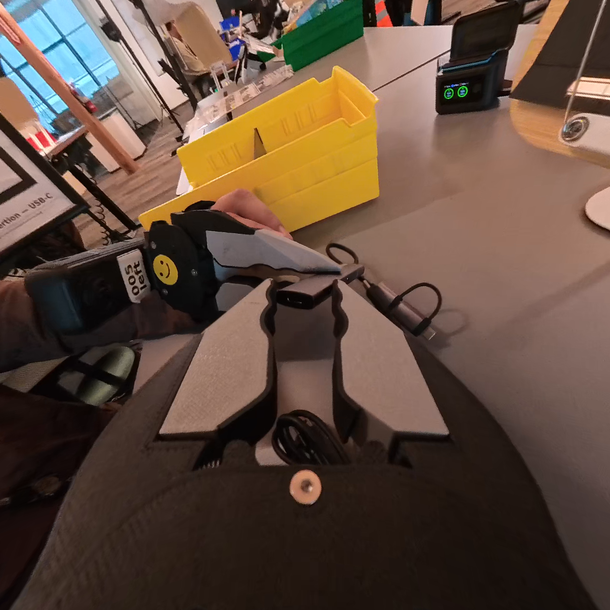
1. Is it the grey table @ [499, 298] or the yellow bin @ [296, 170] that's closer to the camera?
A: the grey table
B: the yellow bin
A: the grey table
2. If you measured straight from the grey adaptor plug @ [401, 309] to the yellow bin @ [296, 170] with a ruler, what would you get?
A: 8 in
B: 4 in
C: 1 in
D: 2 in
A: 8 in
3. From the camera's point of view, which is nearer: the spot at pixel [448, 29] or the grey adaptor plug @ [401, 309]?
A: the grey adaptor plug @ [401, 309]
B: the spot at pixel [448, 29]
A: the grey adaptor plug @ [401, 309]
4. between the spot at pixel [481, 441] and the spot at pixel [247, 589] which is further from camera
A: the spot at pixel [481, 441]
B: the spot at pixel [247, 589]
A: the spot at pixel [481, 441]
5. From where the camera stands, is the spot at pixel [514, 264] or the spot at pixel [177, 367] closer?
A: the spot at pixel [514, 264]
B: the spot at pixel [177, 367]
B: the spot at pixel [177, 367]
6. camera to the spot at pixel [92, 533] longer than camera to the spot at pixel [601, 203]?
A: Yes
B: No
B: No
